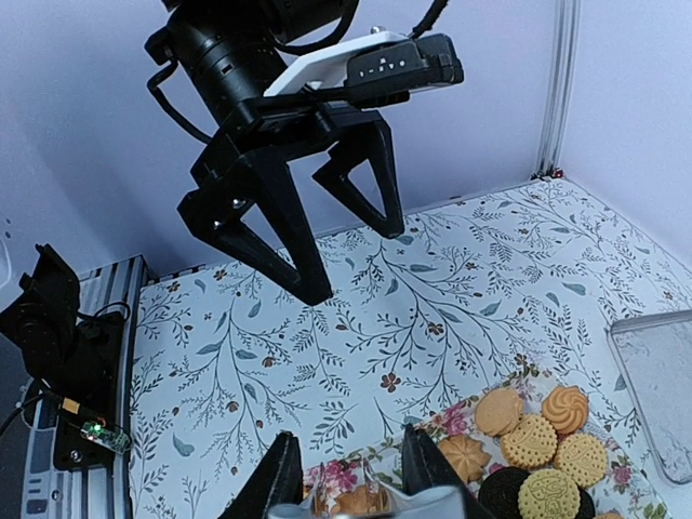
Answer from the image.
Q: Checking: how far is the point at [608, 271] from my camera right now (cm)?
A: Maybe 38.6 centimetres.
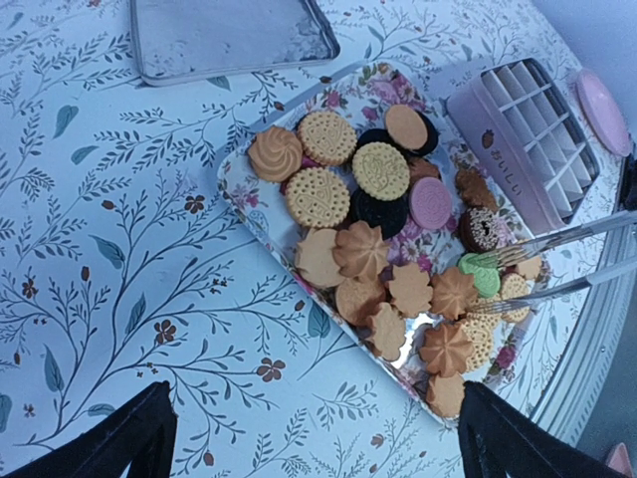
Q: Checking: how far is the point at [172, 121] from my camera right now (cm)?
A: Maybe 23.5 centimetres.
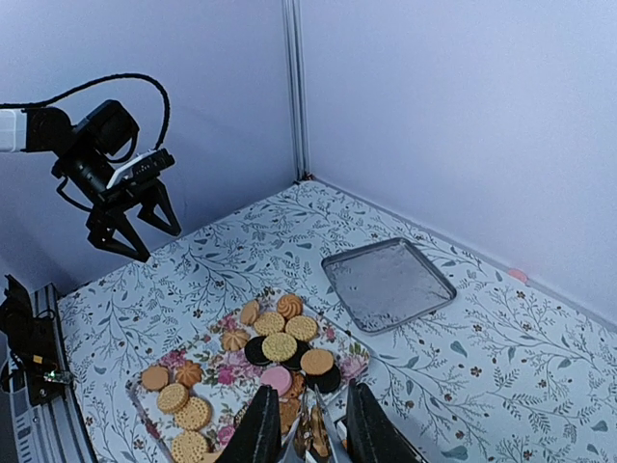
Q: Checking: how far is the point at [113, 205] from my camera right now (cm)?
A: Maybe 37.0 centimetres.
